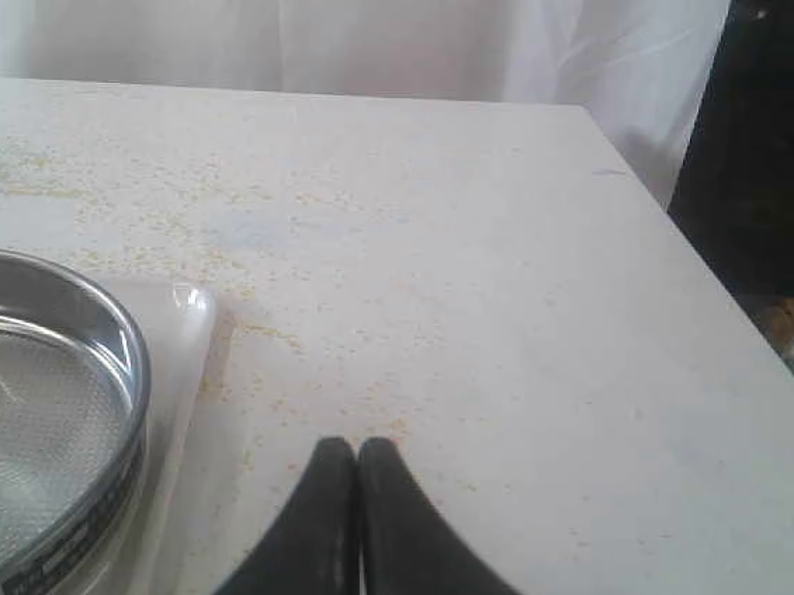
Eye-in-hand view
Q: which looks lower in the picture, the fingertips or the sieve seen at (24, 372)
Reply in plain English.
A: In the picture, the fingertips appear lower than the sieve seen at (24, 372).
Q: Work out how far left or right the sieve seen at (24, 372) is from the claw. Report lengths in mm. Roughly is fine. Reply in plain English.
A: The lateral move that lines the hand up with the sieve is 155 millimetres to the left.
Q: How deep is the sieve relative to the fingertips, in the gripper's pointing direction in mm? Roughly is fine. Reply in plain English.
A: Measured along the approach axis, the fingertips are short of the sieve by 209 millimetres.
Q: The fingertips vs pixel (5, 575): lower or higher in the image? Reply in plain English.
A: In the image, the fingertips appear higher than pixel (5, 575).
